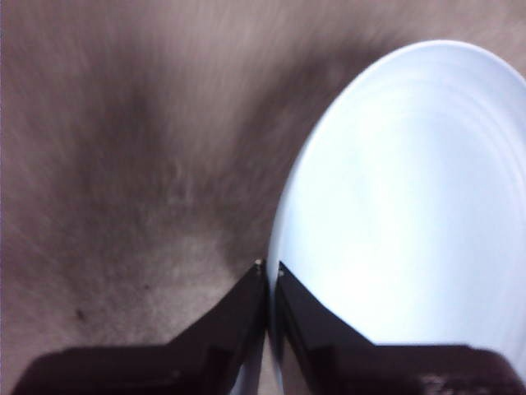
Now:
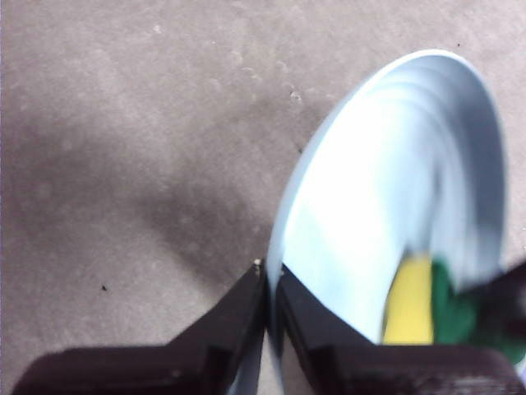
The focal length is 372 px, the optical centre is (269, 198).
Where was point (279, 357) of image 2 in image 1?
on the gripper
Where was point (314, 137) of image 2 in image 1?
moved
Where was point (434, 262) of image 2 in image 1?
out of view
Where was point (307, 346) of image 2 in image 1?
on the gripper
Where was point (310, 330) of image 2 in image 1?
on the gripper
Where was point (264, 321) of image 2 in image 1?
on the gripper
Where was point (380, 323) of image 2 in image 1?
out of view
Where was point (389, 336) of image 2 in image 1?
out of view
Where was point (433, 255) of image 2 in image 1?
out of view
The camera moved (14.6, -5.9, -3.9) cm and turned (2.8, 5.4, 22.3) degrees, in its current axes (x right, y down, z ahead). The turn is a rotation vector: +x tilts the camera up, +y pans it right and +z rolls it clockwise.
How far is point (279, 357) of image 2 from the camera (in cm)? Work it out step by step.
Match in image 1: it moves with the camera, so can't triangulate
Depth by eye: about 11.0 cm
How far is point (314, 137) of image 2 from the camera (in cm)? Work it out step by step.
Match in image 1: it moved, so can't triangulate
Depth by eye: about 13.7 cm
